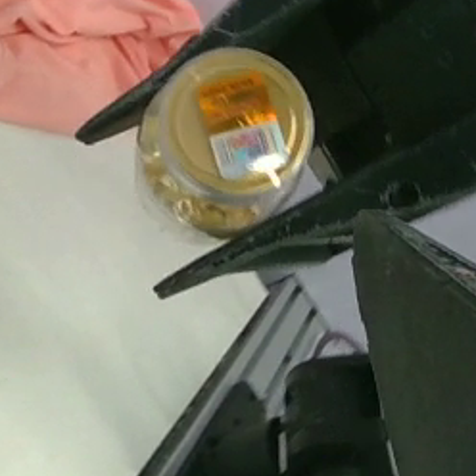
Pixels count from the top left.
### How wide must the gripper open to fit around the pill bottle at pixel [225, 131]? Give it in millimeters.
42

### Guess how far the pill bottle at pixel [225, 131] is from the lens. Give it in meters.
0.191

